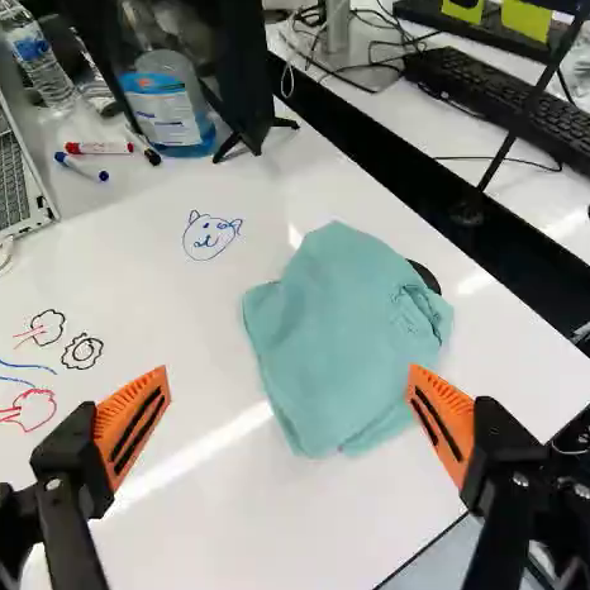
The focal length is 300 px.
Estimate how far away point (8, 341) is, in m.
0.352
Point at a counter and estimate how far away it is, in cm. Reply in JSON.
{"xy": [212, 522], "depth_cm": 25.0}
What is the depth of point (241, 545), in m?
0.241
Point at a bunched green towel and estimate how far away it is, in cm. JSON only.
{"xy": [345, 338], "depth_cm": 28.3}
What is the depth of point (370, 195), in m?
0.417
